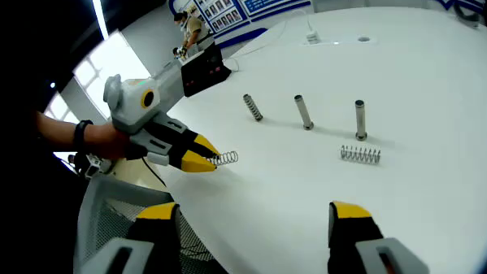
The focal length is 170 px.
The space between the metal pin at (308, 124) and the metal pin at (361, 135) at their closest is 7.0cm.
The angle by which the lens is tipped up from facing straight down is 54°.
